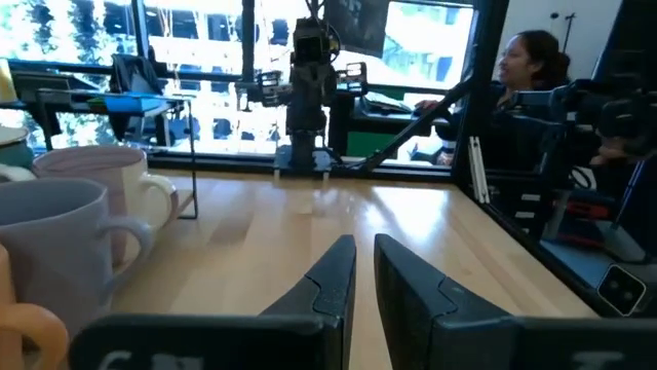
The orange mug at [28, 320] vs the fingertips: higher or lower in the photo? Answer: Lower.
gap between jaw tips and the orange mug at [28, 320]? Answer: 0.172 metres.
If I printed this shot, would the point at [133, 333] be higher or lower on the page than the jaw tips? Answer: Lower.
